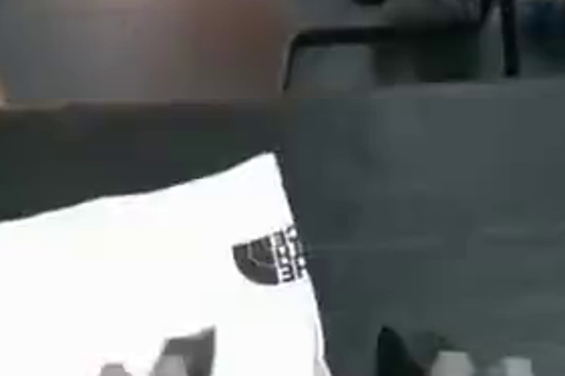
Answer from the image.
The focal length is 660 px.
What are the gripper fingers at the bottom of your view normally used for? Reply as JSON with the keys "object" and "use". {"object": "gripper fingers", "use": "grasping and holding objects"}
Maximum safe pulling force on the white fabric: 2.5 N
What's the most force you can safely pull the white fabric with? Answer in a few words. 2.5 N
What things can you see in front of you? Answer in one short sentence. I see white fabric with a dark logo on a dark grey surface, my gripper's fingers, and a blurry black frame in the background.
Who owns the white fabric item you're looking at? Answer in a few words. Can't tell from the photo.
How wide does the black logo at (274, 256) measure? 1.0 inches
